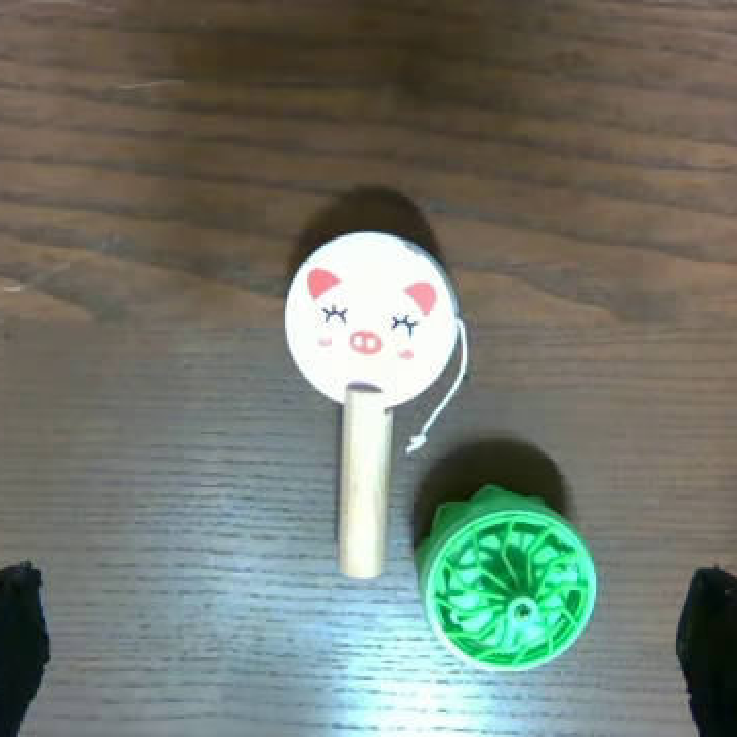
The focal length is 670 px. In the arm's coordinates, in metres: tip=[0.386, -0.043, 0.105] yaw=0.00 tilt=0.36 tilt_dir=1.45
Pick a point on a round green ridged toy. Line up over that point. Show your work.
Round green ridged toy: at (504, 564)
Going straight down, the gripper lands at: (332, 439)
Gap right in the image ≈ 0.049 m
Gap up in the image ≈ -0.031 m
Image right, in the arm's axes = (cos(yaw), sin(yaw)) = (cos(0.00), sin(0.00)) = (1.000, 0.000)
Image up, in the arm's axes = (-sin(yaw), cos(yaw)) = (0.000, 1.000)
Move = gap right × image right + gap up × image up = 0.049 × (1.000, 0.000) + (-0.031) × (0.000, 1.000) = (0.049, -0.031) m
Target = tip + move = (0.386, -0.043) + (0.049, -0.031) = (0.435, -0.074) m
Distance to move = √(0.049² + (-0.031)²) = 0.058 m
Lined up before the move (within 0.02 m)? 0.058 ≥ 0.02, so no
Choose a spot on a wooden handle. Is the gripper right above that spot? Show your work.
Wooden handle: at (369, 418)
Going straight down, the gripper lands at: (332, 439)
Gap right in the image ≈ 0.010 m
Gap up in the image ≈ 0.010 m
Image right, in the arm's axes = (cos(yaw), sin(yaw)) = (cos(0.00), sin(0.00)) = (1.000, 0.000)
Image up, in the arm's axes = (-sin(yaw), cos(yaw)) = (0.000, 1.000)
Move = gap right × image right + gap up × image up = 0.010 × (1.000, 0.000) + 0.010 × (0.000, 1.000) = (0.010, 0.010) m
Target = tip + move = (0.386, -0.043) + (0.010, 0.010) = (0.396, -0.033) m
Distance to move = √(0.010² + 0.010²) = 0.014 m
Lined up (within 0.02 m)? 0.014 < 0.02, so yes
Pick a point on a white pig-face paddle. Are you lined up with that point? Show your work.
White pig-face paddle: at (373, 326)
Going straight down, the gripper lands at: (332, 439)
Gap right in the image ≈ 0.011 m
Gap up in the image ≈ 0.037 m
Image right, in the arm's axes = (cos(yaw), sin(yaw)) = (cos(0.00), sin(0.00)) = (1.000, 0.000)
Image up, in the arm's axes = (-sin(yaw), cos(yaw)) = (0.000, 1.000)
Move = gap right × image right + gap up × image up = 0.011 × (1.000, 0.000) + 0.037 × (0.000, 1.000) = (0.011, 0.037) m
Target = tip + move = (0.386, -0.043) + (0.011, 0.037) = (0.397, -0.006) m
Distance to move = √(0.011² + 0.037²) = 0.039 m
Lined up (within 0.02 m)? 0.039 ≥ 0.02, so no
